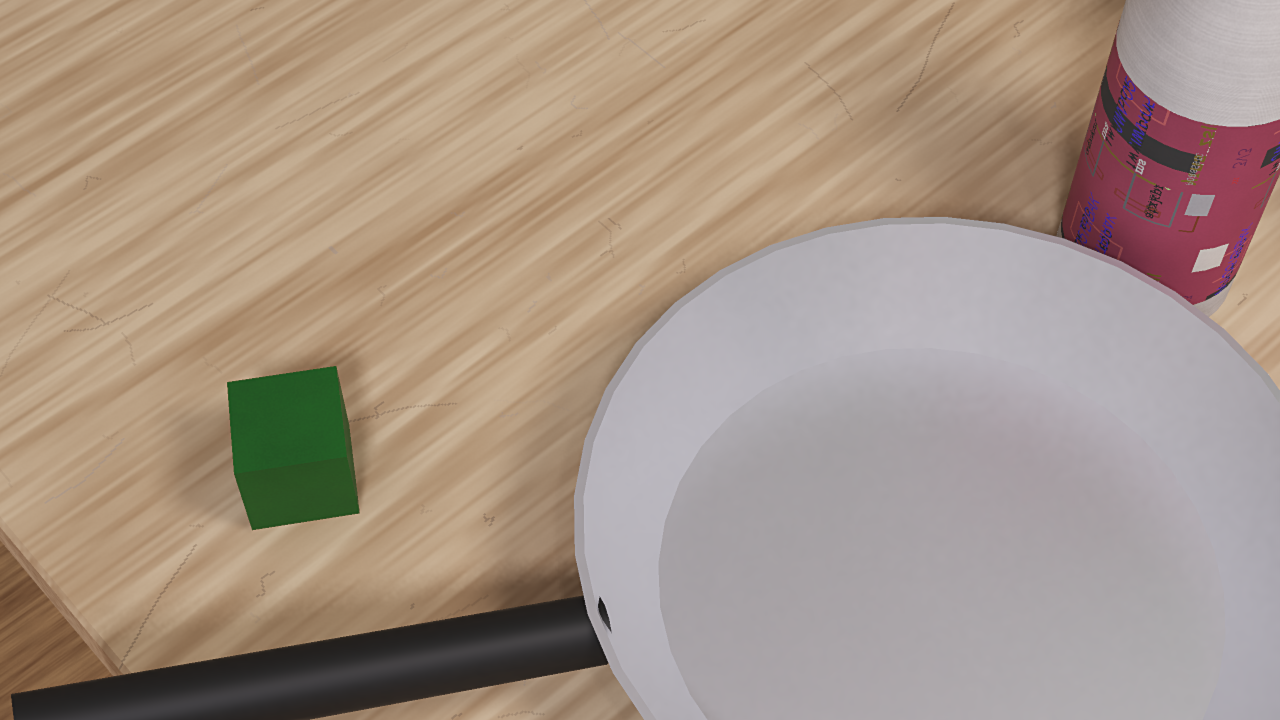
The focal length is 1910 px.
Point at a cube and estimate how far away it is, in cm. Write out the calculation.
Pixel: (292, 448)
Edge pixels: (280, 374), (302, 521)
Apparent size = √((302 − 280)² + (521 − 374)²) = 149 px
Actual size ≈ 5.0 cm
Depth = focal length × actual size / apparent size = 1910 × 5.0 / 149 = 64.1 cm
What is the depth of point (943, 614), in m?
0.623
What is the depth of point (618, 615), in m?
0.590
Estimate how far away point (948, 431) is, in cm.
66.3
